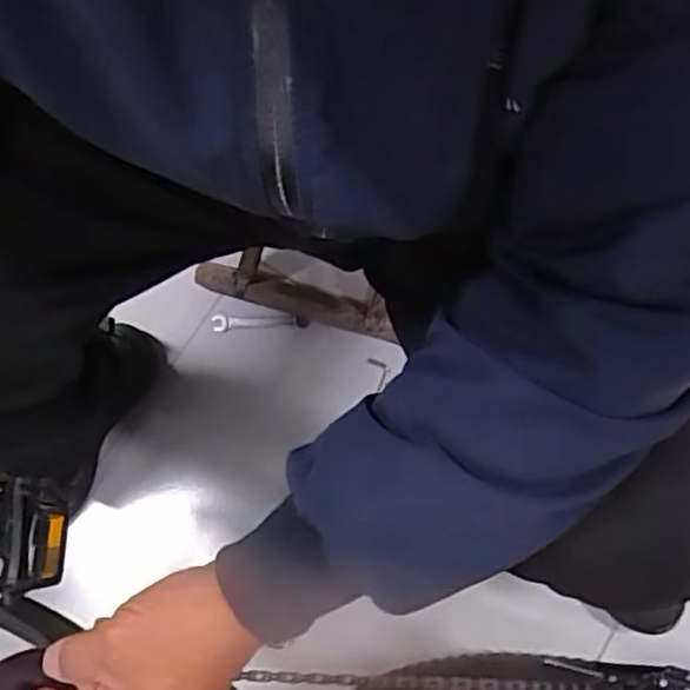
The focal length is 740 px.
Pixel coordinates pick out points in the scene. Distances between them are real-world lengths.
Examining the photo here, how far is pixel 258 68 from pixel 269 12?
0.021 m

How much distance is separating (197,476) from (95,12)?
0.684 meters

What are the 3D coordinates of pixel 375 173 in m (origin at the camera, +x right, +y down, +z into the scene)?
(0.012, -0.070, 0.300)

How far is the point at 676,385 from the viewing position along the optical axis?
32.1 centimetres

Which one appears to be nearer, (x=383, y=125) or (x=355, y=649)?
(x=383, y=125)

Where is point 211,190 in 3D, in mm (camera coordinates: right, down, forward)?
(-58, -67, 321)

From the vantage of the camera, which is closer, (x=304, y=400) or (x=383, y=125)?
(x=383, y=125)

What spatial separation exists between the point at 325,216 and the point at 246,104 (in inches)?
2.26

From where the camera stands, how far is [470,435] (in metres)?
0.319

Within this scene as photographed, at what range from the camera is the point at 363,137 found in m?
0.292

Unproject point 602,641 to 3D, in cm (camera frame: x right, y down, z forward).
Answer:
(28.1, 32.3, 80.5)

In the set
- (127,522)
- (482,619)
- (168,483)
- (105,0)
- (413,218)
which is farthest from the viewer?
(127,522)

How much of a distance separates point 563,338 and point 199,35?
181 mm

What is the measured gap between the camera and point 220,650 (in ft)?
1.180

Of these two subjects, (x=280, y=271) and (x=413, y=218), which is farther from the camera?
(x=280, y=271)

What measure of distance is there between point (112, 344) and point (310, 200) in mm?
556

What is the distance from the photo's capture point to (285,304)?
0.927m

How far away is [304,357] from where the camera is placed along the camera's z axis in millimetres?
914

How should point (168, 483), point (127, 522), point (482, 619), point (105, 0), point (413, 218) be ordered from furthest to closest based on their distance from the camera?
point (127, 522), point (168, 483), point (482, 619), point (413, 218), point (105, 0)

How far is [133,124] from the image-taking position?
298 millimetres

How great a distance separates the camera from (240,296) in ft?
3.017

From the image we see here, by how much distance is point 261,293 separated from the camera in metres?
0.930

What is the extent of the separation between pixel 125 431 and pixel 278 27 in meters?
0.689
